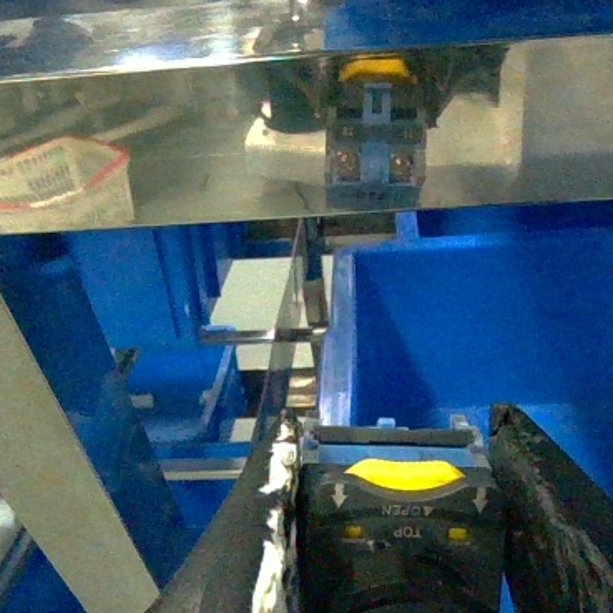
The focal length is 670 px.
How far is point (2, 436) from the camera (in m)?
0.205
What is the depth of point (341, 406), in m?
0.385
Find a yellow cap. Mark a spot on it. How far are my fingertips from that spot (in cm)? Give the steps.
Where the fingertips would meet: at (397, 430), depth ~ 10.0 cm
Yellow cap: at (387, 474), depth ~ 8.9 cm
Ahead = object depth - fingertip depth = 8.9 - 10.0 = -1.1 cm
Right of the fingertips ~ -0.2 cm
Down from the fingertips ~ 0.4 cm
Total distance = sqrt(ahead**2 + right**2 + down**2) = sqrt((-1.1)**2 + (-0.2)**2 + 0.4**2) = 1.2 cm
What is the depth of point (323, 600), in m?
0.085
